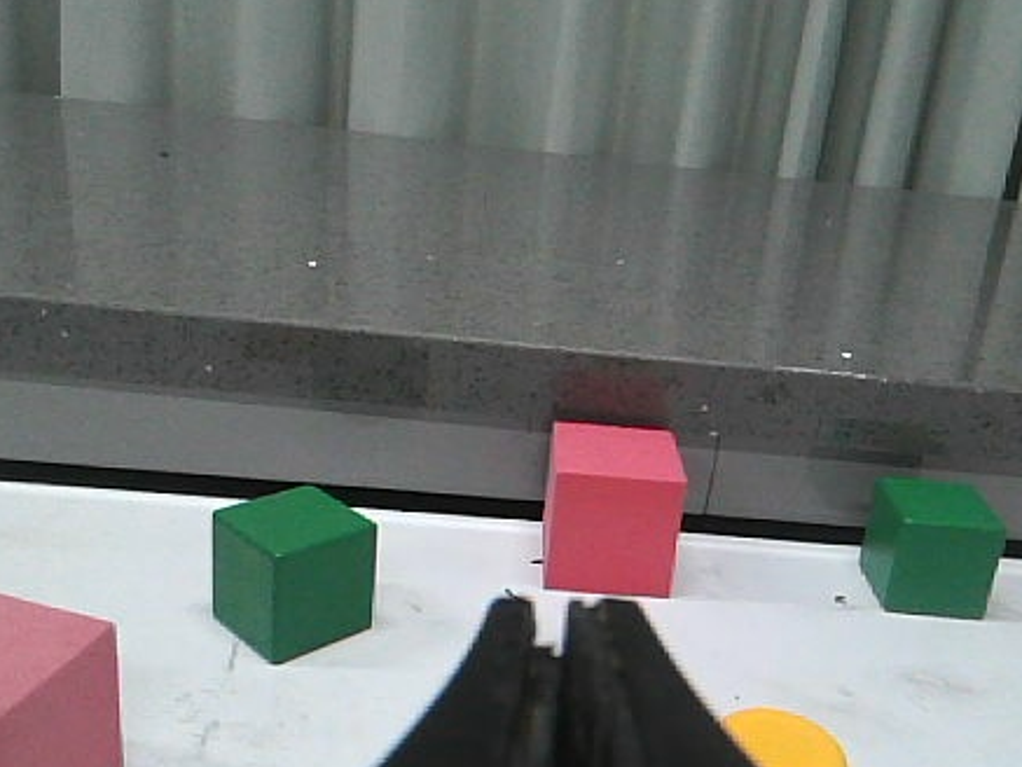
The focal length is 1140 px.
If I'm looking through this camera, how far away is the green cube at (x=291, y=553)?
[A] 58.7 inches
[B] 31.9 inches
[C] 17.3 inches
C
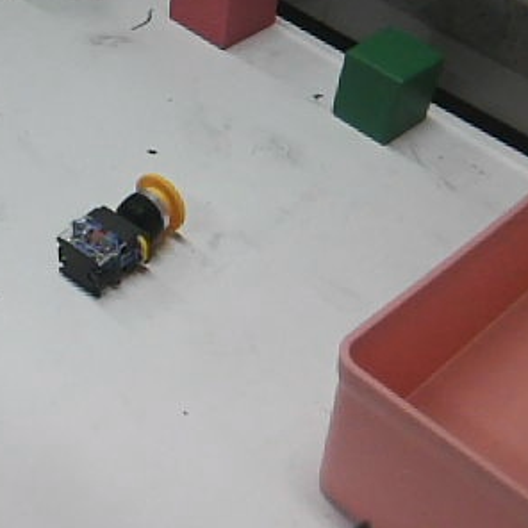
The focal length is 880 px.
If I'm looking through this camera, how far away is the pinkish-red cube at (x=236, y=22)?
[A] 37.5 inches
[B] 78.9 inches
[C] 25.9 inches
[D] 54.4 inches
C
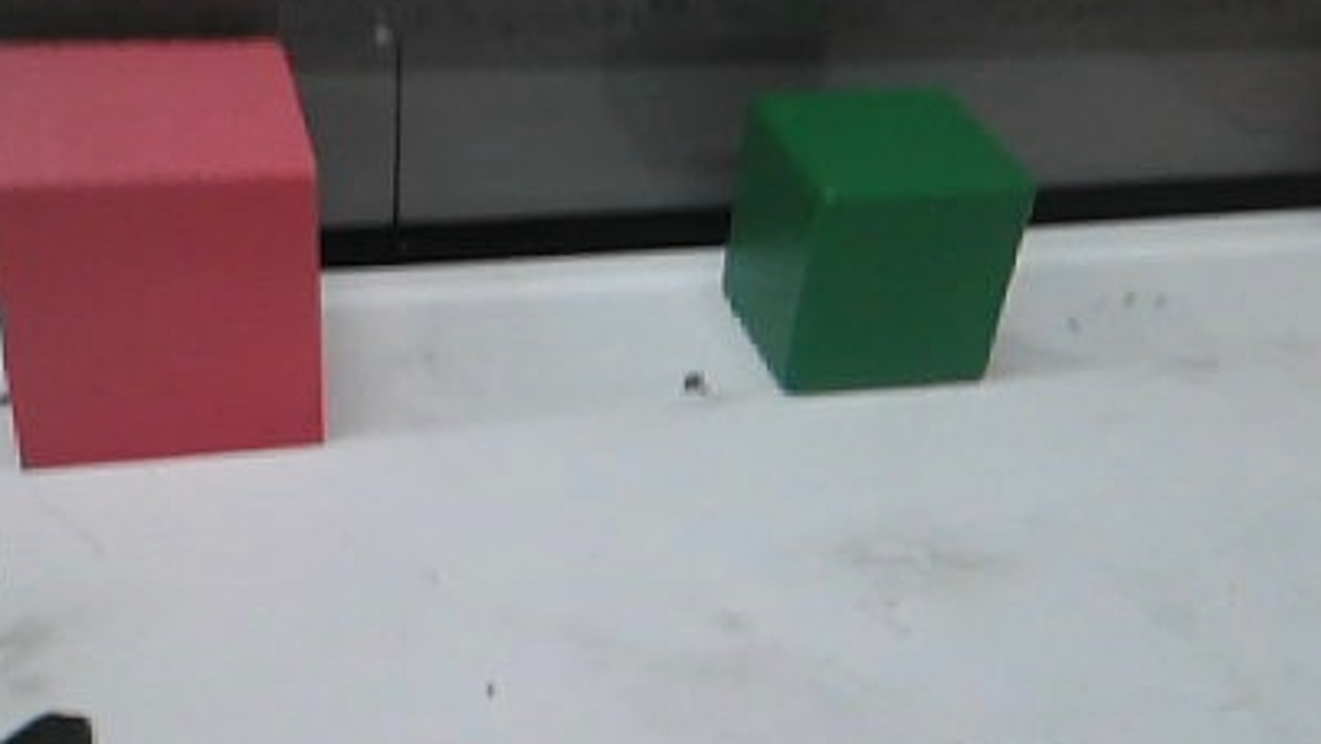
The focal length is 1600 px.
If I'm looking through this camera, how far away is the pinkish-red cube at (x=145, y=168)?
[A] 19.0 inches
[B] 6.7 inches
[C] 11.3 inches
C
